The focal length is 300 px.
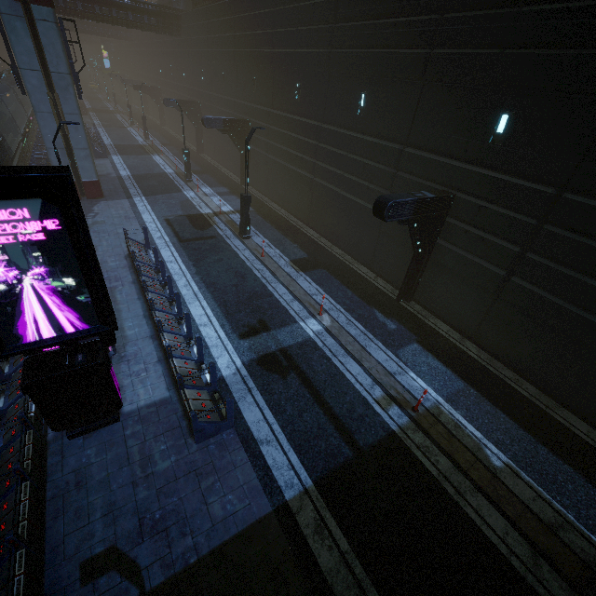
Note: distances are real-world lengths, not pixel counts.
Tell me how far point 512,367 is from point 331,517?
881 centimetres

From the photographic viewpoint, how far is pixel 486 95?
31.9 feet

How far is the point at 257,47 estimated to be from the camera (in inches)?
786

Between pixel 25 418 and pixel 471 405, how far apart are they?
11725 mm

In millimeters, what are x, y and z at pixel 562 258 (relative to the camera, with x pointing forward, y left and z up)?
(8875, -7863, 1179)

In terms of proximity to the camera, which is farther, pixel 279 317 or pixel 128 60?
pixel 128 60

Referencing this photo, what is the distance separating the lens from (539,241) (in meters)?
9.24

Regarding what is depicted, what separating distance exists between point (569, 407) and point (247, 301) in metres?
11.9

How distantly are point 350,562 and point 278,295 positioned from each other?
9.08m

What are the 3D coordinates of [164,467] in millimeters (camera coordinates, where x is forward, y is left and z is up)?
(6945, 3115, -3939)

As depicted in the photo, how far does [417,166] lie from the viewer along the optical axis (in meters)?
12.1

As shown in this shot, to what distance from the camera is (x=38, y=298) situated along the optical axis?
5312 mm

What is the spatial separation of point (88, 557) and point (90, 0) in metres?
40.0

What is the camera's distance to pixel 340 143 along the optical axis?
608 inches

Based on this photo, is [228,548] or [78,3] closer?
[228,548]

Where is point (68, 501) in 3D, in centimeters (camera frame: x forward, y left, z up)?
(620, 478, -424)

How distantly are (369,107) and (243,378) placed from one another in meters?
13.1

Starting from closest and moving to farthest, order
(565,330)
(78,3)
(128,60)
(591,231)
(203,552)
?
(203,552) → (591,231) → (565,330) → (78,3) → (128,60)

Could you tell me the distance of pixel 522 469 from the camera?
790 centimetres

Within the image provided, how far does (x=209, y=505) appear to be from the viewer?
644cm

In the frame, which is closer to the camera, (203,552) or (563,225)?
(203,552)

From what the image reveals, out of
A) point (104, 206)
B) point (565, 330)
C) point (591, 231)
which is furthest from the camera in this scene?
point (104, 206)

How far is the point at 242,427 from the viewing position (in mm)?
7938
